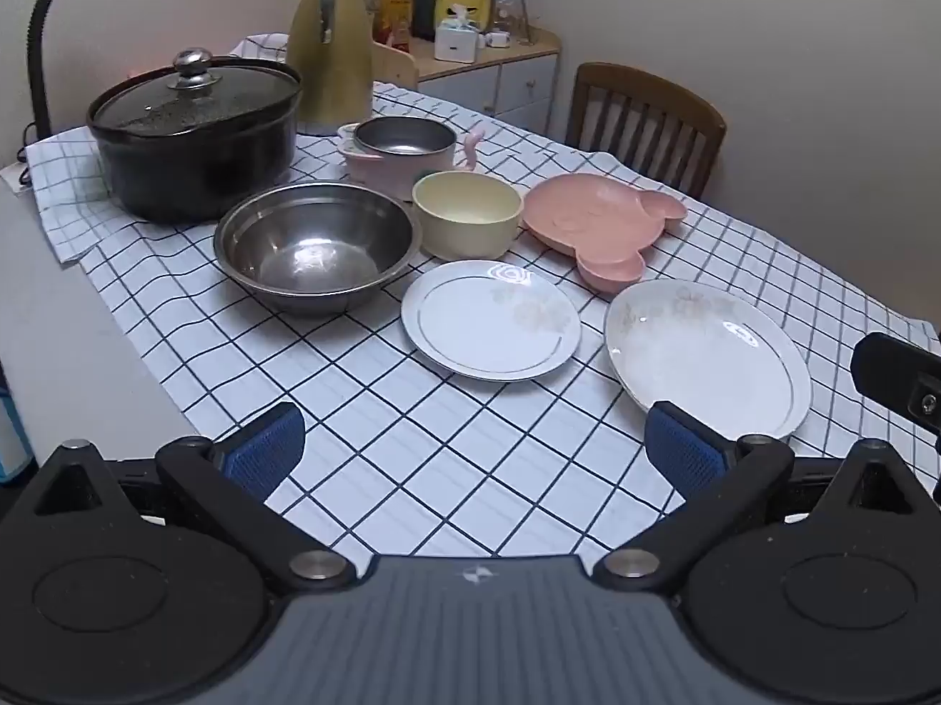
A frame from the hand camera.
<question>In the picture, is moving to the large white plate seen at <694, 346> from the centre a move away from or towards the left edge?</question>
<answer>away from</answer>
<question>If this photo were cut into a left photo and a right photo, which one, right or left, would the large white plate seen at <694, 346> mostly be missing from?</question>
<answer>left</answer>
